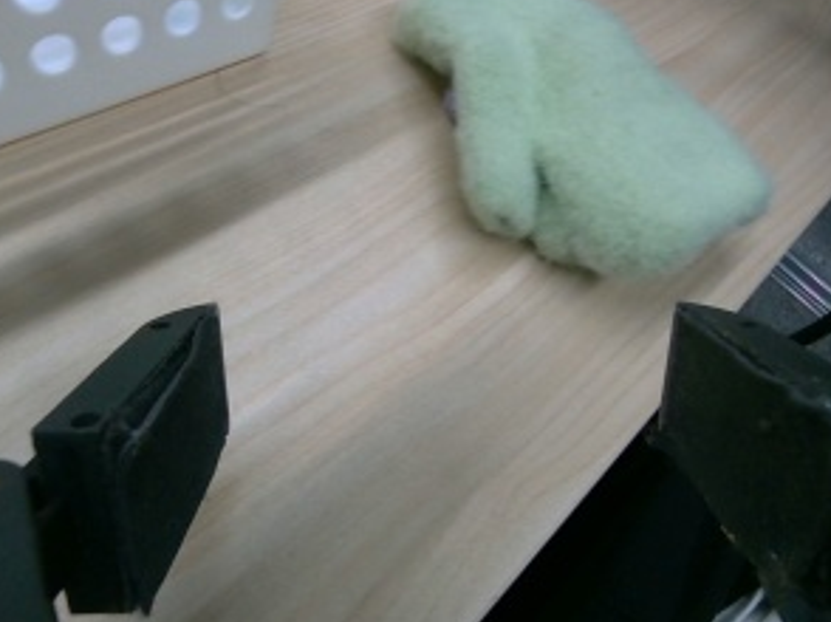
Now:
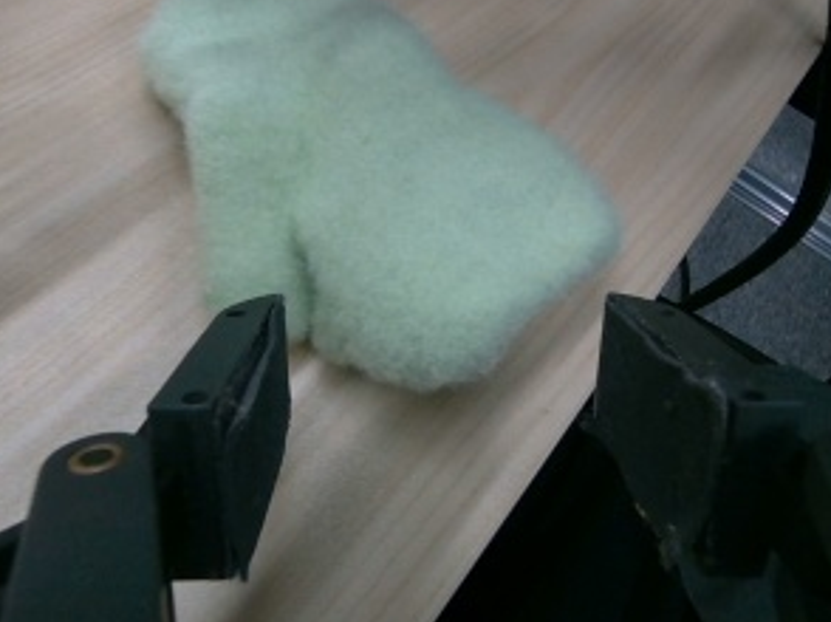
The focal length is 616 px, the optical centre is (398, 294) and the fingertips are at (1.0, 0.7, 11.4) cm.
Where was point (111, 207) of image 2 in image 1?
[374, 122]
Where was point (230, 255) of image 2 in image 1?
[493, 159]
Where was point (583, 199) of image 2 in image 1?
[744, 163]
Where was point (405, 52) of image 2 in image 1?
[619, 37]
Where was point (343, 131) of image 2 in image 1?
[576, 85]
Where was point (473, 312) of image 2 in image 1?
[679, 220]
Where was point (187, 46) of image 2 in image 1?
[455, 8]
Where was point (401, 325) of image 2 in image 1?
[625, 223]
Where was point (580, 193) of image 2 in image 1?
[742, 159]
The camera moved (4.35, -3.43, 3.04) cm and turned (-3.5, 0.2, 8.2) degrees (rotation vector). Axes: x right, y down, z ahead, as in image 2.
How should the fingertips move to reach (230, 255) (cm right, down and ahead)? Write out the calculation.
Same point in image 1: (493, 159)
Lens distortion: small
With the camera's turn undone = (493, 159) rotated by (3.5, -0.2, -8.2) degrees = (469, 107)
Parallax in x = 469 - 230 = 239 px
Pixels from centre = 469 - 398 = 71 px
Depth = (focal length * move right - pixels from centre * move ahead) / parallax = (616 * 4.35 - 71 * 3.04) / 239 = (2679.6 - 215.84) / 239 = 2463.76 / 239 = 10.3 cm
Right of the camera = (x - centre x) * depth / focal length = (230 - 398) * 10.3 / 616 = -2.8 cm
Down from the camera = (y - centre y) * depth / focal length = (255 - 294) * 10.3 / 616 = -0.7 cm
Offset = (right, down, depth) - fingertips = (-2.8, -0.7, 10.3) - (1.0, 0.7, 11.4) = (-3.8, -1.4, -1.1) cm
Between the fingers? maybe
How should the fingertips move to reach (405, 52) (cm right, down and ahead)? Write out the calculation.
Same point in image 1: (619, 37)
Lens distortion: small
With the camera's turn undone = (619, 37) rotated by (3.5, -0.2, -8.2) degrees = (580, -38)
Parallax in x = 580 - 405 = 175 px
Pixels from centre = 580 - 398 = 182 px
Depth = (focal length * move right - pixels from centre * move ahead) / parallax = (616 * 4.35 - 182 * 3.04) / 175 = (2679.6 - 553.28) / 175 = 2126.32 / 175 = 12.2 cm
Right of the camera = (x - centre x) * depth / focal length = (405 - 398) * 12.2 / 616 = 0.1 cm
Down from the camera = (y - centre y) * depth / focal length = (52 - 294) * 12.2 / 616 = -4.8 cm
Offset = (right, down, depth) - fingertips = (0.1, -4.8, 12.2) - (1.0, 0.7, 11.4) = (-0.9, -5.5, 0.8) cm
Between the fingers? no
